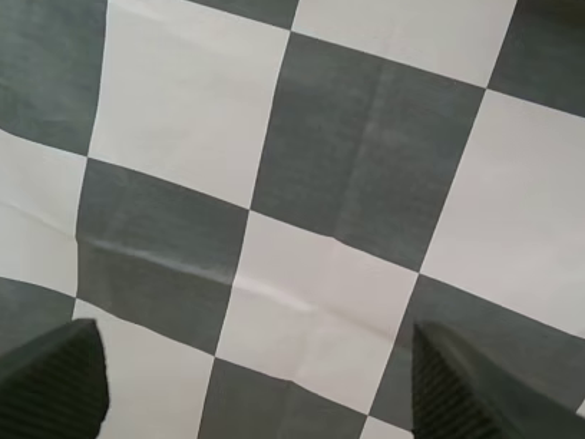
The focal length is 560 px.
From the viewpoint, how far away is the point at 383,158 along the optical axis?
17.29 inches

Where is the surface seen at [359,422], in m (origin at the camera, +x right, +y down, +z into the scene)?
(0.063, 0.191, 0.530)

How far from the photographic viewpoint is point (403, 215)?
449 millimetres

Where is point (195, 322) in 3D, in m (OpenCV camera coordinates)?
(-0.092, 0.098, 0.545)

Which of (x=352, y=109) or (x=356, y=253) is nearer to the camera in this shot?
(x=352, y=109)

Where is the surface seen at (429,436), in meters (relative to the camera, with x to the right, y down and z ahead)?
(0.025, 0.040, 0.103)

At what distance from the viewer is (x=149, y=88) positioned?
1.572 ft

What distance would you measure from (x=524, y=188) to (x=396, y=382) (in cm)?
21.0

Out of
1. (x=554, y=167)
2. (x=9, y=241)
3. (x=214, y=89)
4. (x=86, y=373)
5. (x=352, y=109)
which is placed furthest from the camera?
(x=9, y=241)

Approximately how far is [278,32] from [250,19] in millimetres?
26

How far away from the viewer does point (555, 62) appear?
37.9 centimetres

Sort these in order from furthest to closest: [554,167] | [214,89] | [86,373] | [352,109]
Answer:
[214,89] → [352,109] → [554,167] → [86,373]

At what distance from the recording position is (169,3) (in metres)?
0.450

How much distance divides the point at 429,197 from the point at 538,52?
133mm

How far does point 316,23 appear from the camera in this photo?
1.387 ft

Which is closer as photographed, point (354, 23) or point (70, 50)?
point (354, 23)

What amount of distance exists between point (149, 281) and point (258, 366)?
0.132m

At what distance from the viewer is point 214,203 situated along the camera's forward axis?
19.72 inches

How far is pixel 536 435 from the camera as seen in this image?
0.226 feet

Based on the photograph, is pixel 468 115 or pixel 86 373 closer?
pixel 86 373

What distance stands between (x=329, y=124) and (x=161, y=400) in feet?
1.118

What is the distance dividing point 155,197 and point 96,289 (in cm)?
12.4

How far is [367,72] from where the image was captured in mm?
423
